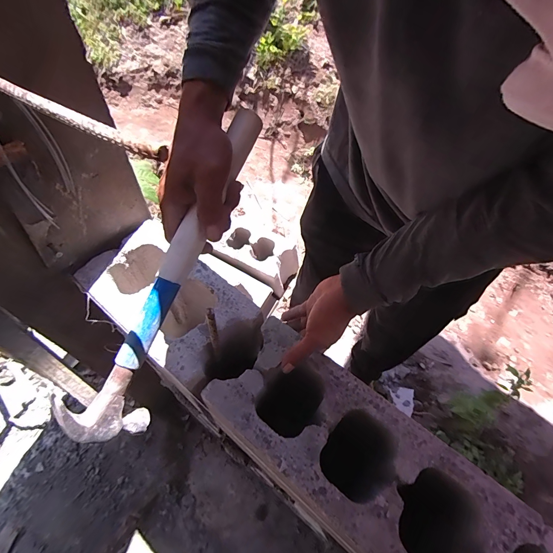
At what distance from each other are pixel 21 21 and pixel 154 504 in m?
1.275

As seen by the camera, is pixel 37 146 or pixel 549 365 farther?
pixel 549 365

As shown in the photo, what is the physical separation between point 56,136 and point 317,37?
6.313ft

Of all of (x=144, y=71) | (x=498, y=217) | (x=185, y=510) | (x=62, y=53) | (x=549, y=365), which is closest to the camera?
(x=498, y=217)

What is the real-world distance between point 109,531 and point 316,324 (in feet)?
3.633

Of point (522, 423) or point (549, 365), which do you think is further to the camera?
point (549, 365)

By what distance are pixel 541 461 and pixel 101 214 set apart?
1469 millimetres

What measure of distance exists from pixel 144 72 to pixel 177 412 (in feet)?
6.924

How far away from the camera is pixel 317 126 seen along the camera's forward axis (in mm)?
1757

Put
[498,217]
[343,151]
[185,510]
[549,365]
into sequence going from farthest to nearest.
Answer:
[549,365] → [185,510] → [343,151] → [498,217]

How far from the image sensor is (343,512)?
13.64 inches

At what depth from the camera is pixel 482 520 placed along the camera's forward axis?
1.142 ft

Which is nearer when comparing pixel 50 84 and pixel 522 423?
pixel 50 84

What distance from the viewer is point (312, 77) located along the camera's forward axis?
175.8 cm

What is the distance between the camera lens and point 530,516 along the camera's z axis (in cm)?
35.1

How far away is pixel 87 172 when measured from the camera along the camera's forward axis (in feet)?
1.422

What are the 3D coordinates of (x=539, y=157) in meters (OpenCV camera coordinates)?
(0.204, -0.092, 0.243)

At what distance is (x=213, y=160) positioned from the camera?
0.311 m

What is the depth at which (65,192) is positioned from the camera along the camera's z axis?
42.4cm

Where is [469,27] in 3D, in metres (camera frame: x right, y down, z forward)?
(0.112, -0.145, 0.182)

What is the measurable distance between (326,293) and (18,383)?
73.50 inches

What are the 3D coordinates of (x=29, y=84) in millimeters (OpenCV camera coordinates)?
(-257, -200, 326)

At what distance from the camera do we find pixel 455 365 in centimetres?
117.7
